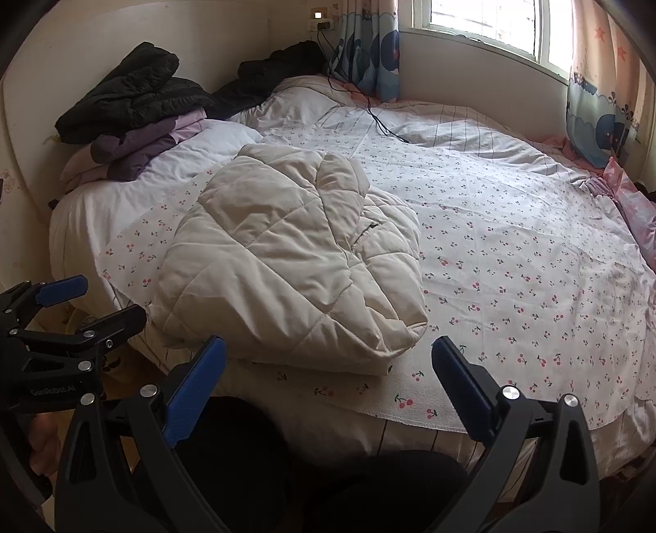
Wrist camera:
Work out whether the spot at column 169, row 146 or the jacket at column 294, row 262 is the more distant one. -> the spot at column 169, row 146
